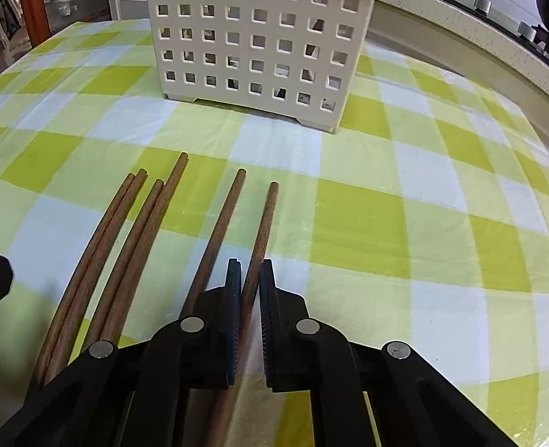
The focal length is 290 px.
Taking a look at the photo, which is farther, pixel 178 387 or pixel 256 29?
pixel 256 29

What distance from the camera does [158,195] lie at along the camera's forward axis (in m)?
0.151

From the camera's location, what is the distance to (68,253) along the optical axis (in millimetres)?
125

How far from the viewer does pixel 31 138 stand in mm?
171

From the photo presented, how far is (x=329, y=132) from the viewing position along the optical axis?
0.658ft

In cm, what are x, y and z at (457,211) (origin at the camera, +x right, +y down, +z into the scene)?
(12.7, -0.5, 17.3)

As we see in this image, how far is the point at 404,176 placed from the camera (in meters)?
0.184

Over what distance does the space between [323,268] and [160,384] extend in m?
0.100

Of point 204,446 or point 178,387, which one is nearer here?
point 178,387

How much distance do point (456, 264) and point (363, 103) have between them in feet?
0.514

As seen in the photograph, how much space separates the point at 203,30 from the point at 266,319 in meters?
0.171

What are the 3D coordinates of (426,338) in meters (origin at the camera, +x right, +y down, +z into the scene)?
(0.076, 0.058, 0.123)

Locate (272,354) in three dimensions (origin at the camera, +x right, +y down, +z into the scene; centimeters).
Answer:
(0.0, 3.5, 7.4)

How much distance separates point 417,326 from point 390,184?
0.092 meters

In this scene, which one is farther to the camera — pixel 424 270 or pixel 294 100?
pixel 294 100

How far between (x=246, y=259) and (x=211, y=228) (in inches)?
0.96

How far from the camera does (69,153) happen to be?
0.542 feet

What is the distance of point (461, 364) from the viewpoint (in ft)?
0.379

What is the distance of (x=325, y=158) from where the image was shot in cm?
18.5

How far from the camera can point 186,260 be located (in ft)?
0.440

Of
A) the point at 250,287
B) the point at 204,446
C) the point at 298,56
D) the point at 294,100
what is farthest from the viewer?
the point at 294,100

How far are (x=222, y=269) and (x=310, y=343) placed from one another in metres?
0.069

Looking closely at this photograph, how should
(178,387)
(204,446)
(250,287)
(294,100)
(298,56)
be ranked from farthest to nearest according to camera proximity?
(294,100) > (298,56) > (250,287) > (204,446) > (178,387)
